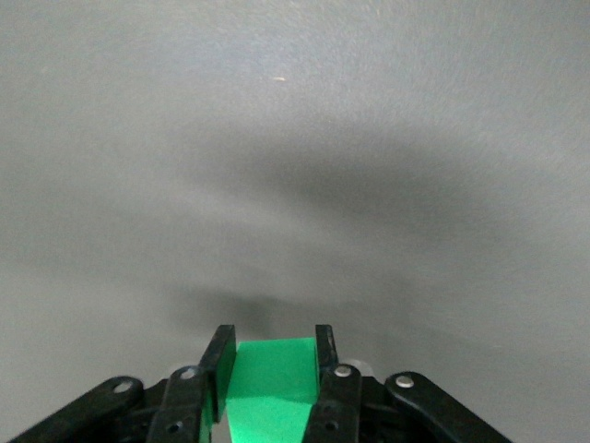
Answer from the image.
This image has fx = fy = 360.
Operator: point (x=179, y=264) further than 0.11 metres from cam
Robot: Yes.
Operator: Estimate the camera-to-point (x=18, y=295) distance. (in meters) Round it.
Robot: 0.21 metres.
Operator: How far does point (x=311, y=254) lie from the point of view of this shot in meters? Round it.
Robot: 0.18 metres.
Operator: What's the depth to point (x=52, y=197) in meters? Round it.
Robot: 0.18 metres.
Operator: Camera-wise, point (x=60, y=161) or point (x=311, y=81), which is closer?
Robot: Point (x=311, y=81).
